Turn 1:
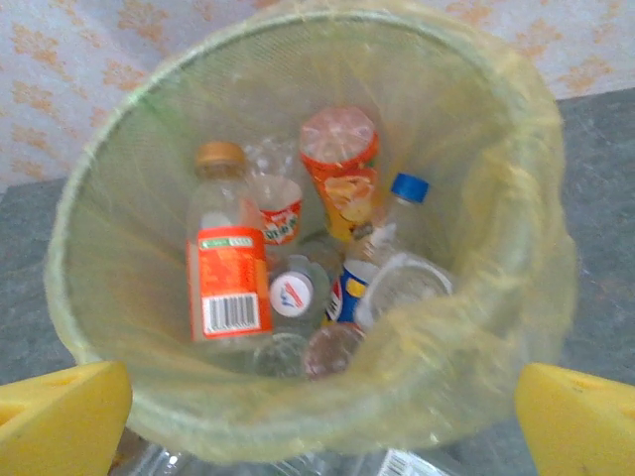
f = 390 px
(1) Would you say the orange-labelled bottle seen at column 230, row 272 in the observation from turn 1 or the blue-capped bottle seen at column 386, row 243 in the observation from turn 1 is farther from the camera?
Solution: The blue-capped bottle.
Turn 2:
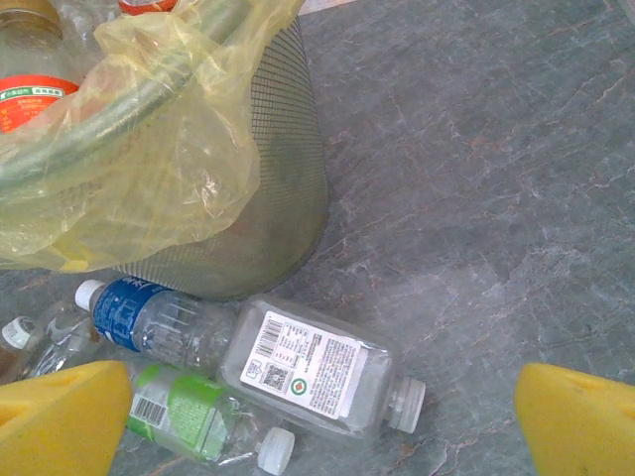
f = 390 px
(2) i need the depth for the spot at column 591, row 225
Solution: ~359 millimetres.
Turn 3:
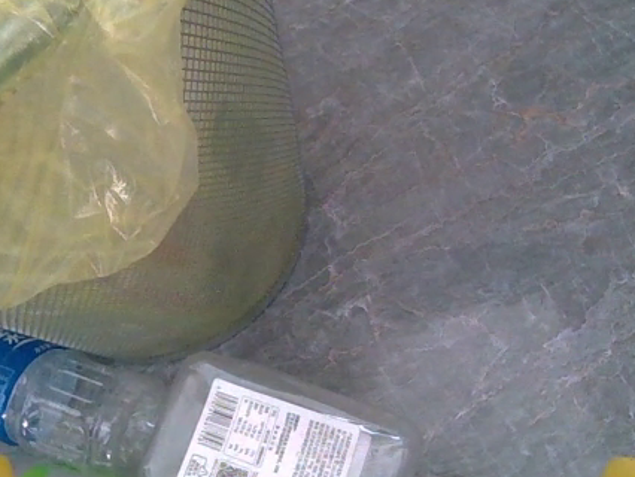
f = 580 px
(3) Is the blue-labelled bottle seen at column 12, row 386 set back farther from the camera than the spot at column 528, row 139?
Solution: Nope.
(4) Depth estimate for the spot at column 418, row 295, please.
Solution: ~371 millimetres.
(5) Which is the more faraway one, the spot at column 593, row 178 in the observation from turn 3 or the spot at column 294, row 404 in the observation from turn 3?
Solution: The spot at column 593, row 178 in the observation from turn 3.
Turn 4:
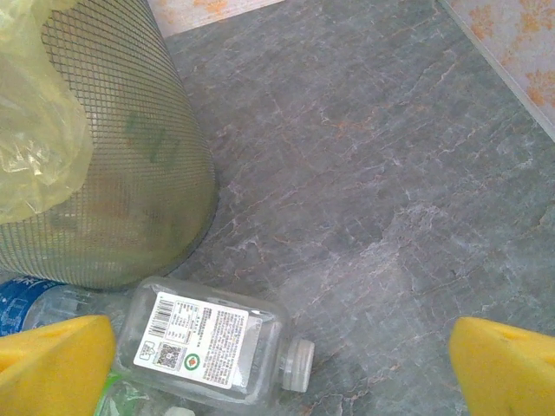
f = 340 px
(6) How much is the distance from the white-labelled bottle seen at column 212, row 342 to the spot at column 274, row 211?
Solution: ~153 millimetres.
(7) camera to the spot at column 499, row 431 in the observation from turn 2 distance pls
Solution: ~312 millimetres.
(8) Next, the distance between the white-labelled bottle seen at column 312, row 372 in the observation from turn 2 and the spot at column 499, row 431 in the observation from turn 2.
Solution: ~160 millimetres.
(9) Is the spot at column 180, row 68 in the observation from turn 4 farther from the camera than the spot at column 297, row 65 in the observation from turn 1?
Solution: Yep.
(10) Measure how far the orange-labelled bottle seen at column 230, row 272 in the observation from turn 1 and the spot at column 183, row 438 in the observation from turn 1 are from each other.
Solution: ~126 millimetres.
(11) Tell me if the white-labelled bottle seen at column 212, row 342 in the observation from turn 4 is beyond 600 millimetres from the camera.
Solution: Nope.
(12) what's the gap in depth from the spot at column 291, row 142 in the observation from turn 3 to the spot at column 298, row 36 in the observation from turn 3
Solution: ~140 millimetres.
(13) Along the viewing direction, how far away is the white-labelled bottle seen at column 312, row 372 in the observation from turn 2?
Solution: ~306 millimetres.
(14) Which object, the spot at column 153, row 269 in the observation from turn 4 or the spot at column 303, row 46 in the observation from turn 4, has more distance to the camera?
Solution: The spot at column 303, row 46 in the observation from turn 4.
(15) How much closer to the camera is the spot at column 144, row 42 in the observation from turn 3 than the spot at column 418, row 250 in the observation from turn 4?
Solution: 214 millimetres.
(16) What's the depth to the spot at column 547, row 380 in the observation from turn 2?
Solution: ~81 millimetres.
